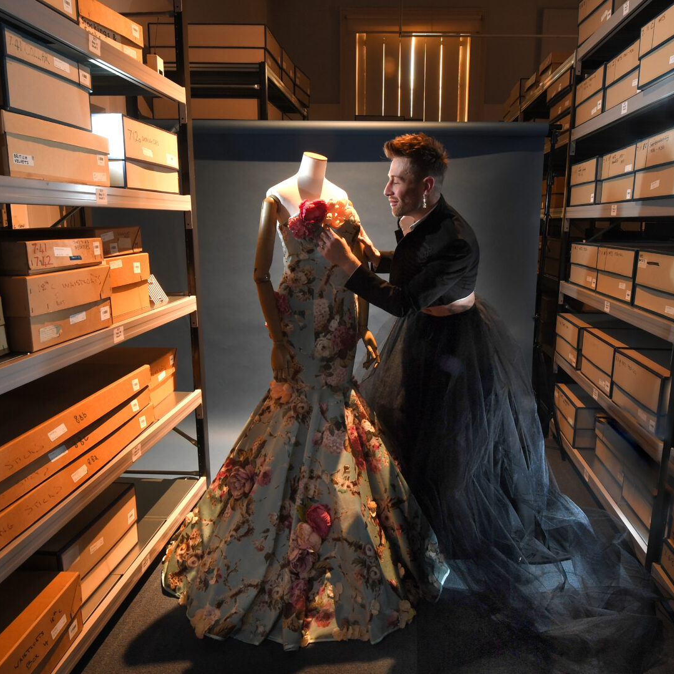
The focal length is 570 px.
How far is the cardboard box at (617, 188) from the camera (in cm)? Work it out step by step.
Edge pixels: (600, 192), (633, 186)
True size ≈ 16.1 cm
Size in pixels = √((633 − 600)² + (192 − 186)²) = 34 px
Distance = focal length × true size ÷ size in pixels = 570 × 16.1 ÷ 34 = 269.9 cm
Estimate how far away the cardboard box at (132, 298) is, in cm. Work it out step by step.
Edge pixels: (111, 305), (149, 296)
True size ≈ 14.4 cm
Size in pixels = √((149 − 111)² + (305 − 296)²) = 39 px
Distance = focal length × true size ÷ size in pixels = 570 × 14.4 ÷ 39 = 210.5 cm
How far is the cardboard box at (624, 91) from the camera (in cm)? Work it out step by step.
Edge pixels: (637, 68), (605, 110)
True size ≈ 24.4 cm
Size in pixels = √((637 − 605)² + (110 − 68)²) = 53 px
Distance = focal length × true size ÷ size in pixels = 570 × 24.4 ÷ 53 = 262.4 cm
